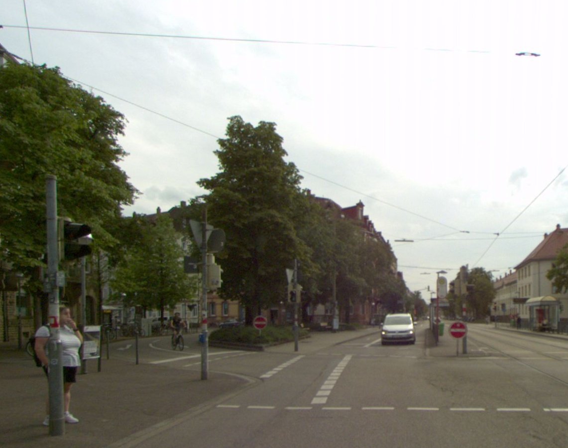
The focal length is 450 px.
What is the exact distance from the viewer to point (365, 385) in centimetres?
979

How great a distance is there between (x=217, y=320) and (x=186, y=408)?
63566mm

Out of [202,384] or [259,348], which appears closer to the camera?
[202,384]

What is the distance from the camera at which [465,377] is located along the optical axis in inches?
417

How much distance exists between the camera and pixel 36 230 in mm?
17327

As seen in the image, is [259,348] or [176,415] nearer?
[176,415]

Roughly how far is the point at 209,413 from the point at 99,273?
107ft

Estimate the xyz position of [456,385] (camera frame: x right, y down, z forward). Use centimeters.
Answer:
(402, 368, 958)

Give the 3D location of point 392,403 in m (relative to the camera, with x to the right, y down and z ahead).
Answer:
(1.97, 3.21, 7.61)

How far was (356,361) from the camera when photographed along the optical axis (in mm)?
15551

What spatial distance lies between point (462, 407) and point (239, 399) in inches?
178

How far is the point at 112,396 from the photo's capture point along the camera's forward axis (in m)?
9.71

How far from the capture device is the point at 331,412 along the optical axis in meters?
7.35

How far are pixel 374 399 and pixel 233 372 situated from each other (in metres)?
6.21

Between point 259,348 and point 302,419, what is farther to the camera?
point 259,348

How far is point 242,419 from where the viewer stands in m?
7.36

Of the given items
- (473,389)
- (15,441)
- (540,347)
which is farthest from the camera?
(540,347)

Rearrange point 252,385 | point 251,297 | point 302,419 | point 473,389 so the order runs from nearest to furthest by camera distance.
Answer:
point 302,419
point 473,389
point 252,385
point 251,297

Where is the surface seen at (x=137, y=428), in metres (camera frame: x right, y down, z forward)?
(-2.22, 3.16, 7.11)

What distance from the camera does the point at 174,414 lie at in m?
7.87

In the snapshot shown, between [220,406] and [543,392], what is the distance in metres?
6.52

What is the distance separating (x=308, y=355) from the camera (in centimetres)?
1890

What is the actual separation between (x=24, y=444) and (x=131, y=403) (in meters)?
3.14
